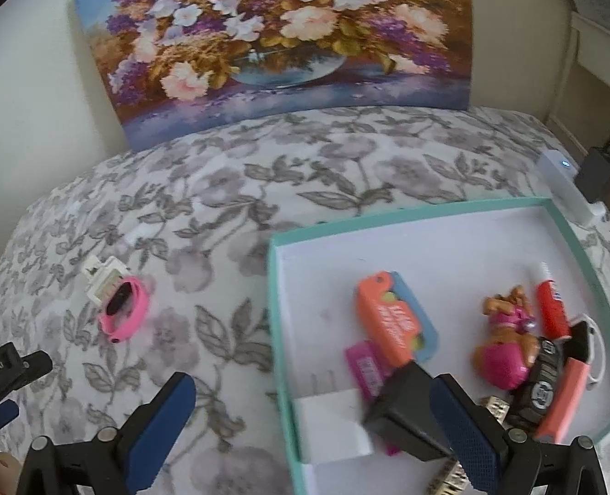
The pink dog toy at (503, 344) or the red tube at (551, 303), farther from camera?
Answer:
The red tube
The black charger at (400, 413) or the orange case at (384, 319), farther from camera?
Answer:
The orange case
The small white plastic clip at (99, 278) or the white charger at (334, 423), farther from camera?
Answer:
The small white plastic clip
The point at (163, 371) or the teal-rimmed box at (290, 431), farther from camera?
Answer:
The point at (163, 371)
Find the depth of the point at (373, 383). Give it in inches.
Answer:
6.4 in
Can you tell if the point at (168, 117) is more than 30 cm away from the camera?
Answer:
Yes
